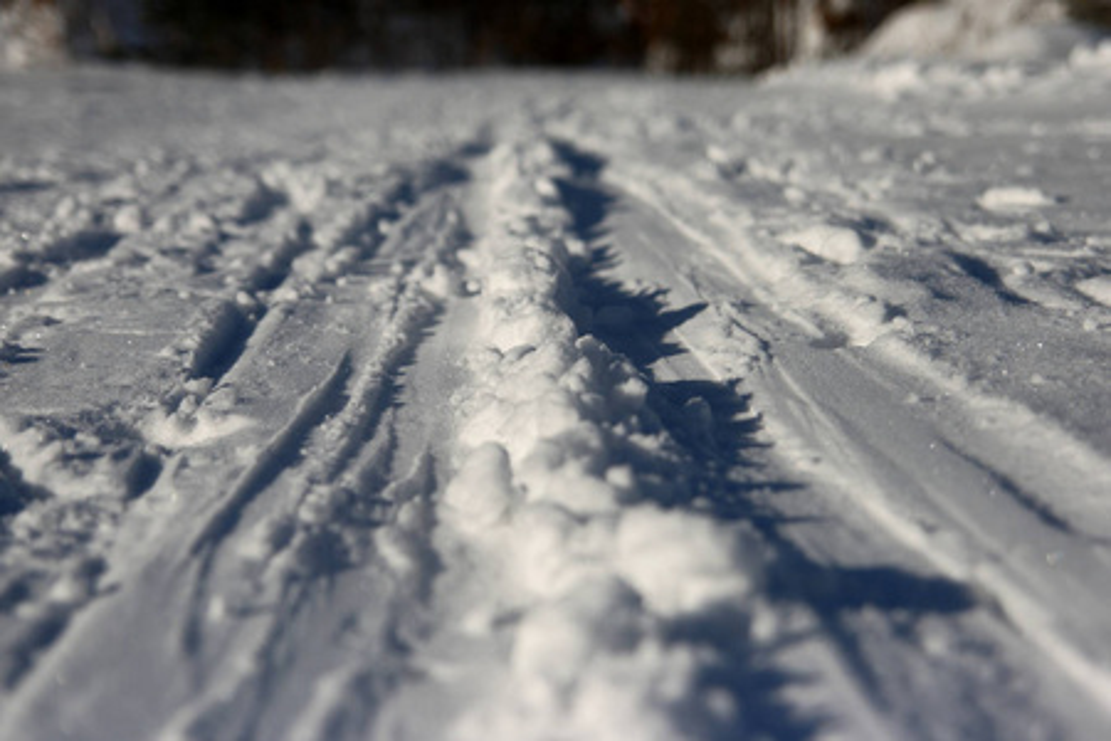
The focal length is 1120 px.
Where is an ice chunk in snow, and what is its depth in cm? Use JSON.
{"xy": [682, 561], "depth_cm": 43.7}
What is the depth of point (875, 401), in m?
0.572
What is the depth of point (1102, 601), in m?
0.433
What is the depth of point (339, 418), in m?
0.582
